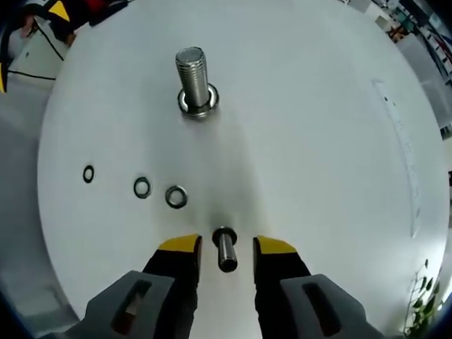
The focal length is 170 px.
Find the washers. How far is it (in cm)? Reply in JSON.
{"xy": [141, 188], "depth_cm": 13.5}
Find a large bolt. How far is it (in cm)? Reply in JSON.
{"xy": [194, 83], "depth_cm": 10.2}
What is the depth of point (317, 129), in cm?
14.7
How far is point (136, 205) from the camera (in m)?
0.132
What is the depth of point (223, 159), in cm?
14.1
